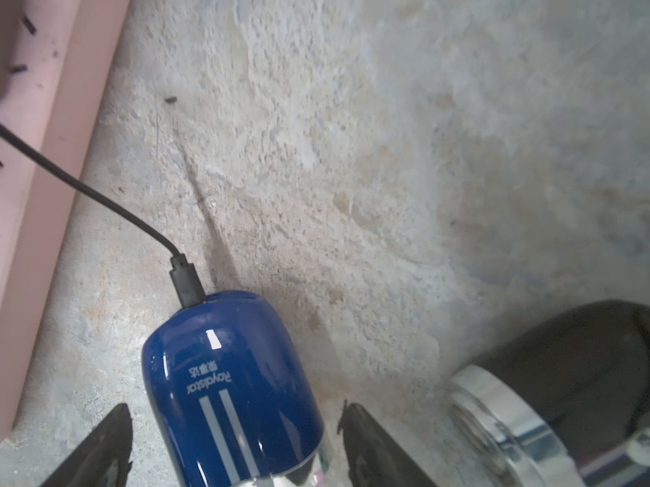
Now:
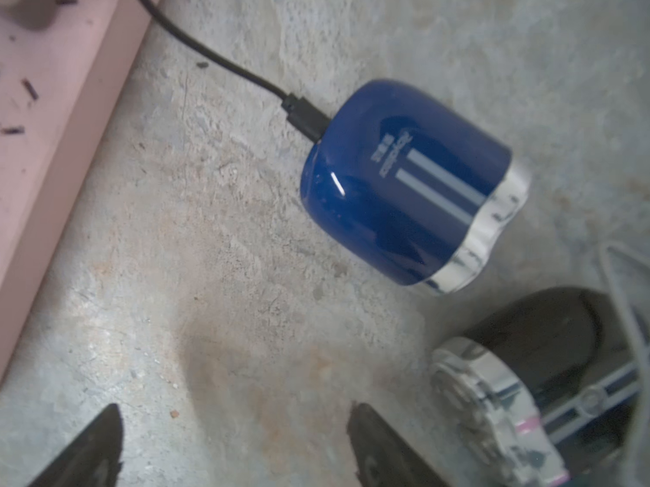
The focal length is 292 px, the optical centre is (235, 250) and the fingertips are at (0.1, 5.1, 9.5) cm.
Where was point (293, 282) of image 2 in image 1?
[285, 312]
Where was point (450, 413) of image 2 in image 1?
[475, 450]
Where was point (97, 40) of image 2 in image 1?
[49, 102]
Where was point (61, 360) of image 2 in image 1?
[69, 401]
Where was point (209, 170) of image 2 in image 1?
[188, 205]
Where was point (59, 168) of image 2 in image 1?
[34, 227]
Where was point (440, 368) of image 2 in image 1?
[454, 401]
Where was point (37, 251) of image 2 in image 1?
[29, 305]
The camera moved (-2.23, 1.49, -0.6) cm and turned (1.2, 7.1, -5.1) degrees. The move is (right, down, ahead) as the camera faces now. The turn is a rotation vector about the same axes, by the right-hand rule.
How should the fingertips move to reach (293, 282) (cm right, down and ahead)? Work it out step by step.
In image 1: (285, 312)
Lens distortion: small
With the camera's turn undone = (285, 312) rotated by (-1.2, -7.1, 5.1) degrees = (243, 320)
Shift in x = 243 − 293 = -50 px
Pixels from centre = 243 − 235 = 8 px
Depth = (focal length × move right − pixels from centre × move ahead) / shift = (292 × (-2.23) − 8 × (-0.6)) / (-50) = (-651.16 − (-4.8)) / (-50) = -646.36 / (-50) = 12.9 cm
Right of the camera = (x − centre x) × depth / focal length = (293 − 235) × 12.9 / 292 = 2.6 cm
Down from the camera = (y − centre y) × depth / focal length = (282 − 250) × 12.9 / 292 = 1.4 cm
Offset = (right, down, depth) − fingertips = (2.6, 1.4, 12.9) − (0.1, 5.1, 9.5) = (2.5, -3.7, 3.4) cm
If I closed now, would that point be between the fingertips? no
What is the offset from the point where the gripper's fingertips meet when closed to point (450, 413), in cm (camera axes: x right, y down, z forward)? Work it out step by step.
In image 1: (475, 450)
Lens distortion: small
With the camera's turn undone = (475, 450) rotated by (-1.2, -7.1, 5.1) degrees = (406, 460)
Shift in y = 460 − 413 = 47 px
Pixels from centre = 460 − 250 = 210 px
Depth = (focal length × move down − pixels from centre × move ahead) / shift = (292 × 1.49 − 210 × (-0.6)) / 47 = (435.08 − (-126)) / 47 = 561.08 / 47 = 11.9 cm
Right of the camera ≈ 8.8 cm
Down from the camera ≈ 6.2 cm
Offset = (right, down, depth) − fingertips = (8.8, 6.2, 11.9) − (0.1, 5.1, 9.5) = (8.7, 1.1, 2.4) cm
If I closed now, would that point be between the fingertips? no
